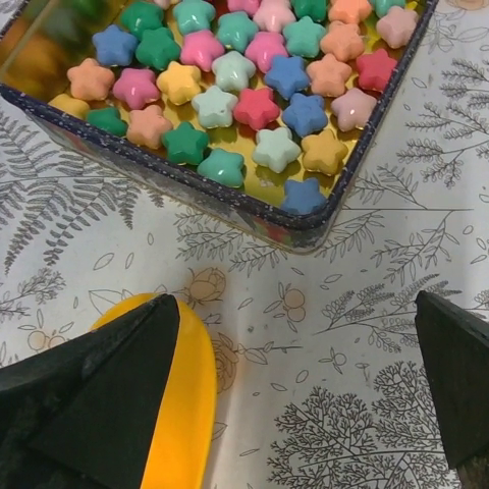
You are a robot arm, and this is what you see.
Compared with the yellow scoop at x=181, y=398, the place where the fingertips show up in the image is higher.
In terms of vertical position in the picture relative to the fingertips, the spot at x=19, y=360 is further down.
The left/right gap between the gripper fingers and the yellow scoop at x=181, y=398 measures 4 centimeters to the left.
